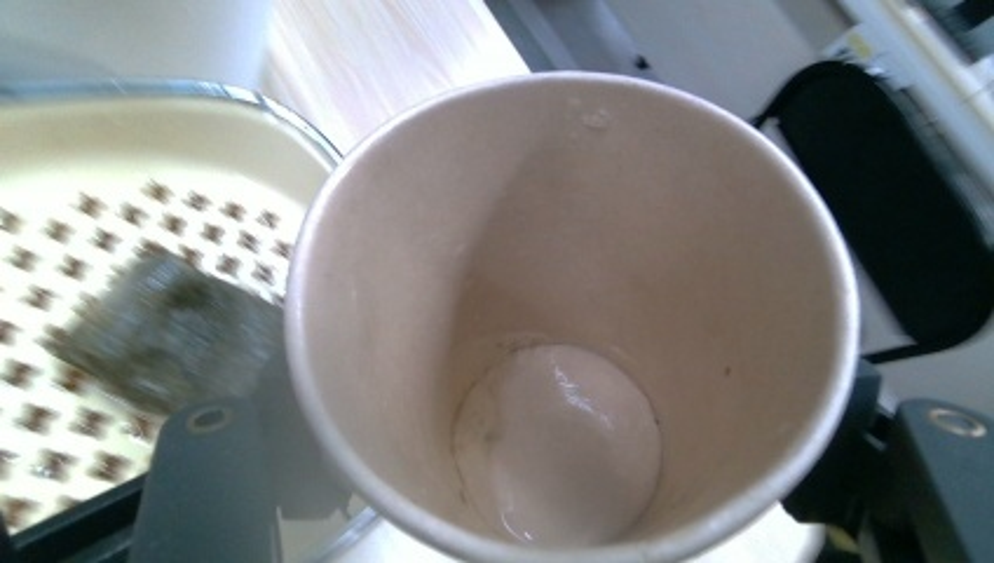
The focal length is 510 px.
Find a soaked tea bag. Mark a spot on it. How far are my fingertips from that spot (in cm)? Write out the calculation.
Where the fingertips would meet: at (536, 310), depth: about 11.2 cm
Soaked tea bag: at (174, 341), depth: about 13.8 cm
Ahead = object depth - fingertip depth = 13.8 - 11.2 = 2.6 cm
Right of the fingertips: about -9.6 cm
Down from the fingertips: about 1.0 cm
Straight-line distance = sqrt(ahead^2 + right^2 + down^2) = sqrt(2.6^2 + (-9.6)^2 + 1.0^2) = 10.0 cm
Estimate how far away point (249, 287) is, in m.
0.164
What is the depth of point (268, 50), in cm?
34.0
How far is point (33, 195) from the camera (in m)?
0.145
